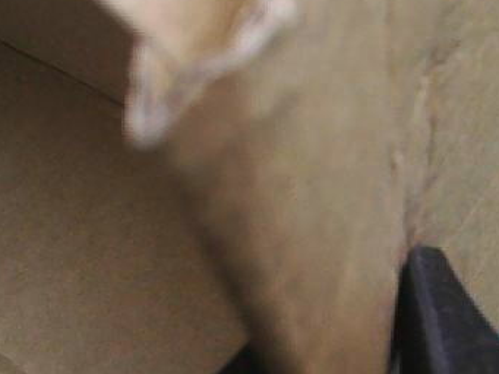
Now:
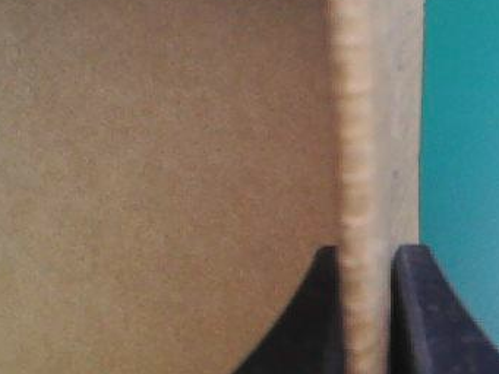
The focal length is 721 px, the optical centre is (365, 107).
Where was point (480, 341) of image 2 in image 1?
on the gripper
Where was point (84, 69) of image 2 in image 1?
out of view
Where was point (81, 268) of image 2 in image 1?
out of view
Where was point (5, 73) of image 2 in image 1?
out of view
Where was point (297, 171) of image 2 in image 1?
out of view
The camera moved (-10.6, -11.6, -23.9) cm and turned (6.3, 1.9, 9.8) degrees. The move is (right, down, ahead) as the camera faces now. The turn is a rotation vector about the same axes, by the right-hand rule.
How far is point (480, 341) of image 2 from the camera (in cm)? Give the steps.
Match in image 1: it moves with the camera, so can't triangulate
Estimated depth ≈ 8.8 cm
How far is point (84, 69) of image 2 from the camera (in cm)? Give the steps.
Match in image 1: out of view, so can't triangulate
Estimated depth ≈ 20.6 cm
